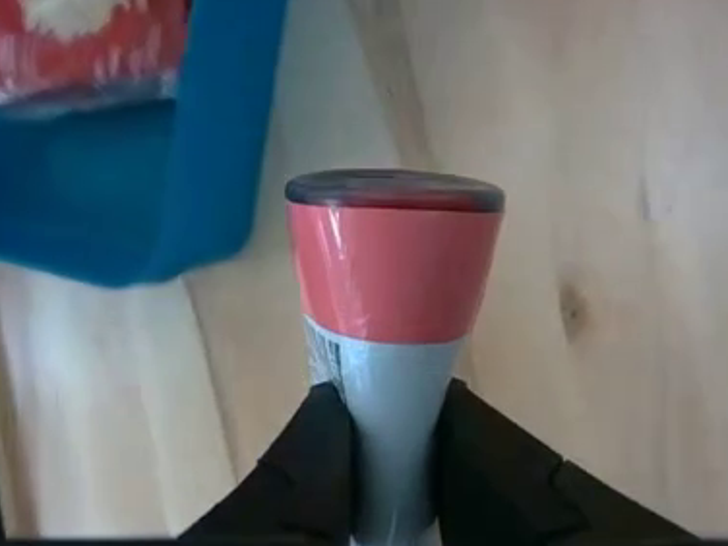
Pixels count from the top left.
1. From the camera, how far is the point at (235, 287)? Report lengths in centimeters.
25.4 centimeters
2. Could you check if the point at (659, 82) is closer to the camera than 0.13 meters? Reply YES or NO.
NO
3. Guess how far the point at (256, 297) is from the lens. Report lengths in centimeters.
25.1 centimeters
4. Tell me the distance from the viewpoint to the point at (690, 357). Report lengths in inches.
7.8 inches
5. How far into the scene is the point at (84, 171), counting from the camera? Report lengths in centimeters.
27.3 centimeters
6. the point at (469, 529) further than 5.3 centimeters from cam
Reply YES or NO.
YES
